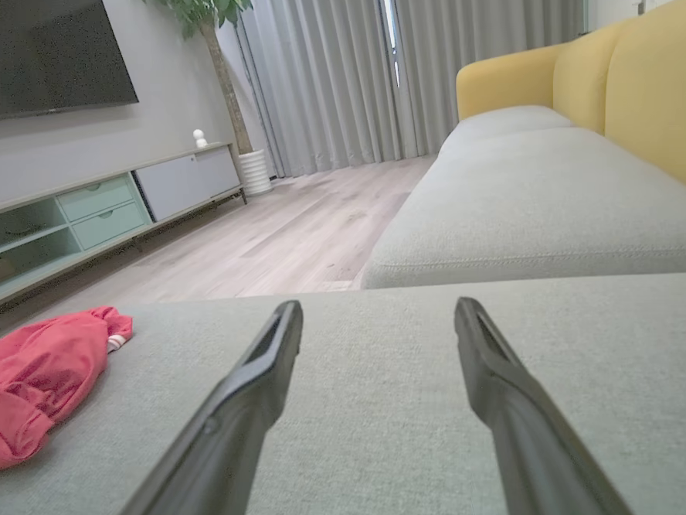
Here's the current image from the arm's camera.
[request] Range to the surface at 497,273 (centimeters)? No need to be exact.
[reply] 54
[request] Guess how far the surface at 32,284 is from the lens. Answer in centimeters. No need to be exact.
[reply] 179
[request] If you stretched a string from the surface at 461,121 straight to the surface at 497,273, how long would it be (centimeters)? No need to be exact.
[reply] 217
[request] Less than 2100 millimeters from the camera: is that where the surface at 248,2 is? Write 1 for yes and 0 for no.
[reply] 0
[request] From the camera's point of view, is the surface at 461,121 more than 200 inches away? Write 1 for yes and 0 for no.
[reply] 0
